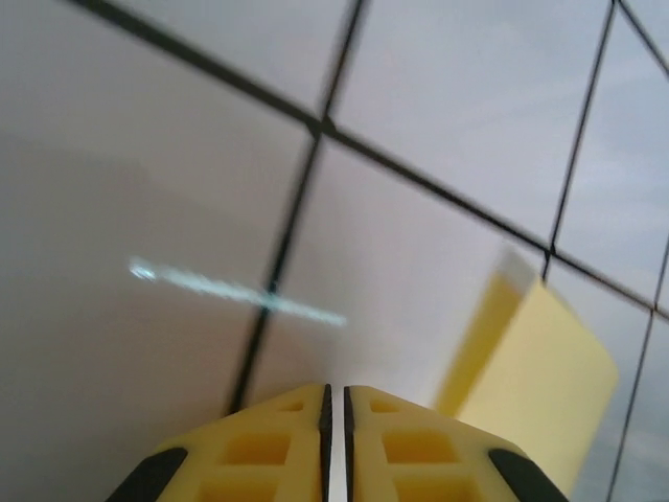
* **which farther the paper at x=538, y=366 or the surface at x=360, y=259:** paper at x=538, y=366
* **distance from camera to the surface at x=433, y=181 (mm):** 112
* **closer to viewer the surface at x=332, y=169 vs the surface at x=630, y=265:** surface at x=332, y=169
* **distance from camera to the surface at x=404, y=160 (mm):** 105
* **distance from the paper at x=538, y=366 to the surface at x=326, y=236 (mm):** 103
* **the surface at x=326, y=236 camera range (mm):** 95
* **estimated depth of the surface at x=353, y=327 (mm):** 102
